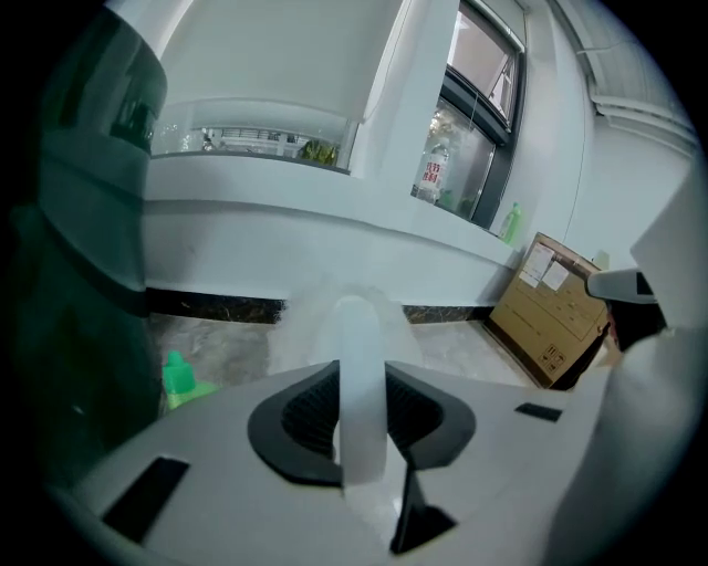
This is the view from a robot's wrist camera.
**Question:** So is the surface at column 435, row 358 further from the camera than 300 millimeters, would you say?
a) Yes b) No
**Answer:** a

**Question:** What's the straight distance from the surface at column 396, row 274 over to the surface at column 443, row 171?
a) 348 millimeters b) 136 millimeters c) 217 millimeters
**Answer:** a

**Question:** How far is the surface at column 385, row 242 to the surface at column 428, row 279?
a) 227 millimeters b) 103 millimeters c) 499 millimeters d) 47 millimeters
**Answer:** a

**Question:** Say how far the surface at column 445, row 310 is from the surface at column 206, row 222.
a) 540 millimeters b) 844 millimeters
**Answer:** b

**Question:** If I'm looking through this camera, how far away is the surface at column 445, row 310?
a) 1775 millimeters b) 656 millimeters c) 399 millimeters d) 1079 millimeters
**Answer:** b

